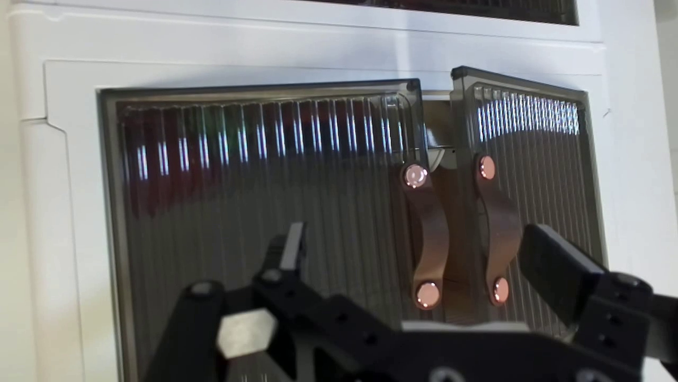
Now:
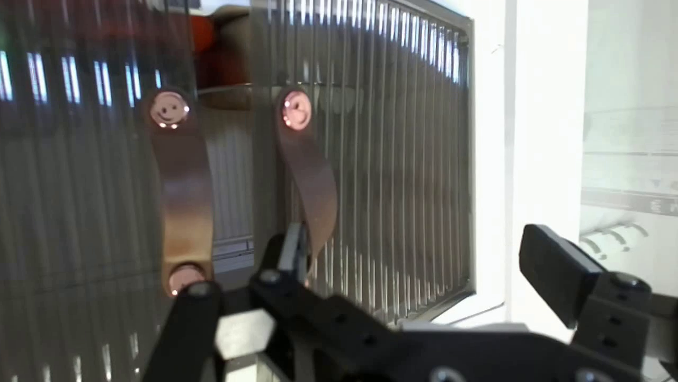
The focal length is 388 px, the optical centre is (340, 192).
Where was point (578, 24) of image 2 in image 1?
[653, 79]
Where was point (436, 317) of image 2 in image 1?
hidden
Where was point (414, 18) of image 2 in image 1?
[545, 102]
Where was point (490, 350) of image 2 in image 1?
on the gripper
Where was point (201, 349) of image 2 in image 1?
on the gripper
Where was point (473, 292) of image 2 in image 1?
hidden
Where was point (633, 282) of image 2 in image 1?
on the gripper
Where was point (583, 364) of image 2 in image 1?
on the gripper
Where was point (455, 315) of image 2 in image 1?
hidden
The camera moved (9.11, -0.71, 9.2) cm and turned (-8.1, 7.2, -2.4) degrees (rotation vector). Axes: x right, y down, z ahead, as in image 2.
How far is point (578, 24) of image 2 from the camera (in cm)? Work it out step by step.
Match in image 1: (653, 79)
Lens distortion: small
With the camera's turn undone = (653, 79) rotated by (8.1, -7.2, 2.4) degrees = (597, 42)
Disparity in x = 597 - 578 = 19 px
Pixels from centre = 597 - 340 = 257 px
Depth = (focal length * move right - pixels from centre * move ahead) / disparity = (388 * 9.11 - 257 * 9.2) / 19 = (3534.68 - 2364.4) / 19 = 1170.28 / 19 = 61.6 cm
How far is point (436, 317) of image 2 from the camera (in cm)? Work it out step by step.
Match in image 1: hidden, so can't triangulate
Estimated depth: about 28.5 cm
